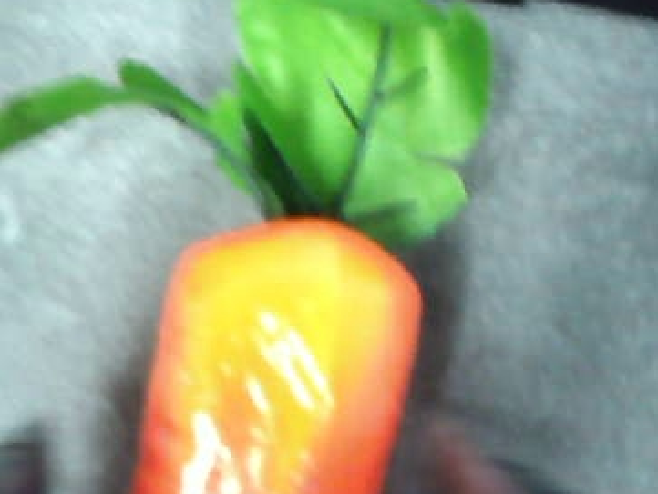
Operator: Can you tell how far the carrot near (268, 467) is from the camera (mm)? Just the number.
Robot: 107
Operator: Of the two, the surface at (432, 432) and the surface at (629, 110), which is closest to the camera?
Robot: surface at (432, 432)
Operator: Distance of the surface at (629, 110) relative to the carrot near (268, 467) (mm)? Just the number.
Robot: 100
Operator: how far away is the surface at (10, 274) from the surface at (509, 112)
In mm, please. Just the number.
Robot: 100
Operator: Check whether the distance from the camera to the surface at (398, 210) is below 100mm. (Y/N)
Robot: N
